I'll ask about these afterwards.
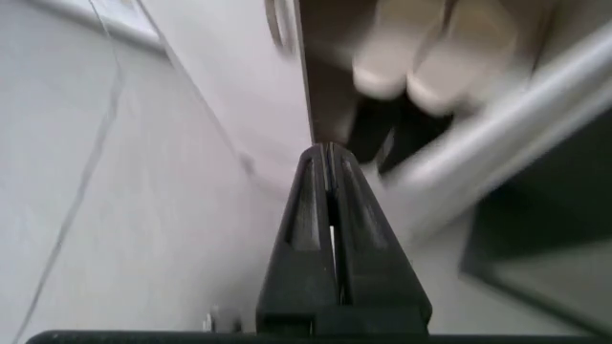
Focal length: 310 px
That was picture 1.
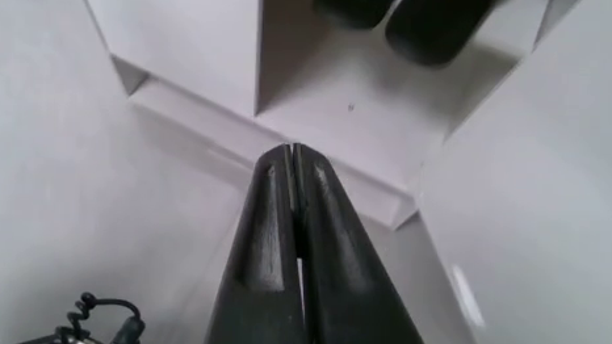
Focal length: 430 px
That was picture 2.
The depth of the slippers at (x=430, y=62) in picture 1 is 410 mm.
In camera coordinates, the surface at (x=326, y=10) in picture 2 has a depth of 450 mm.
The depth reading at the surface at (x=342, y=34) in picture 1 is 470 mm.
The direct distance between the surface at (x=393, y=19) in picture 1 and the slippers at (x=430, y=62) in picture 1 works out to 94 mm.
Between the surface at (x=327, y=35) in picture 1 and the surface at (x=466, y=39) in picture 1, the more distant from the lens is the surface at (x=327, y=35) in picture 1.
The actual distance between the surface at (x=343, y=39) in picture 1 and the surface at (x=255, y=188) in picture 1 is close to 604 mm.
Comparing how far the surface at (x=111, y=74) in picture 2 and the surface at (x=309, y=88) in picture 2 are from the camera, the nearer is the surface at (x=309, y=88) in picture 2.
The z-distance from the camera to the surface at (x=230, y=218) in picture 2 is 697 mm.
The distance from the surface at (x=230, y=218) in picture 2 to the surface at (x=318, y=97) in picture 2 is 241 mm.
